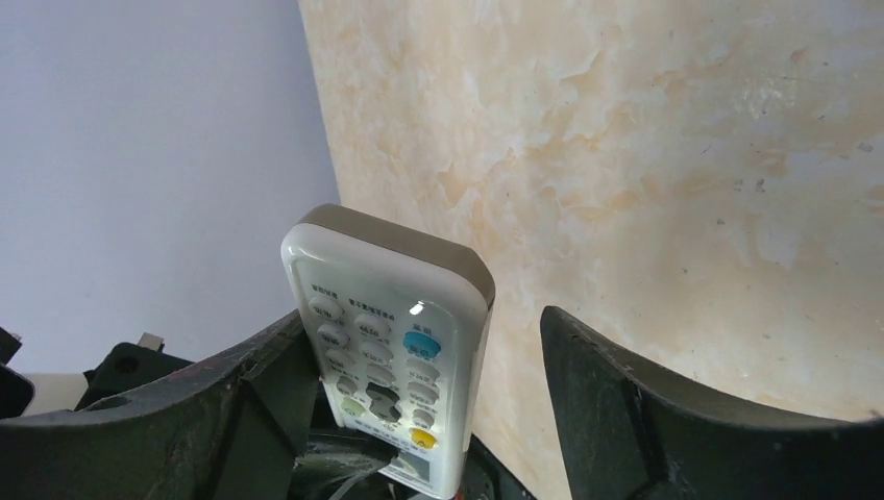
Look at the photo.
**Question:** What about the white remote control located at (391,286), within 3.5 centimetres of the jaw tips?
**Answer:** No

